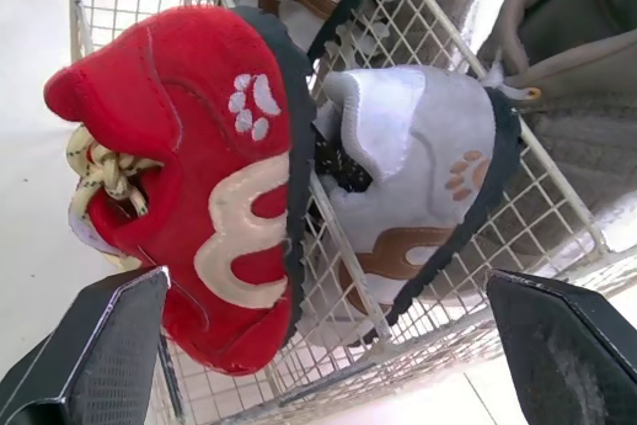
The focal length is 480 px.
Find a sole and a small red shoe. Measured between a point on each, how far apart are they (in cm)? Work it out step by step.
Sole: at (293, 62), depth ≈ 13.7 cm
Small red shoe: at (189, 154), depth ≈ 13.5 cm
Difference across the image ≈ 3.9 cm
Depth difference = 13.7 - 13.5 = 0.2 cm
Total distance = √(difference across the image² + depth difference²) = √(3.9² + 0.2²) = 3.9 cm
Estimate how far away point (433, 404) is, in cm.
30.8
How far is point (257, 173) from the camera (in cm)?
13.9
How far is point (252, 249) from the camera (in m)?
0.151
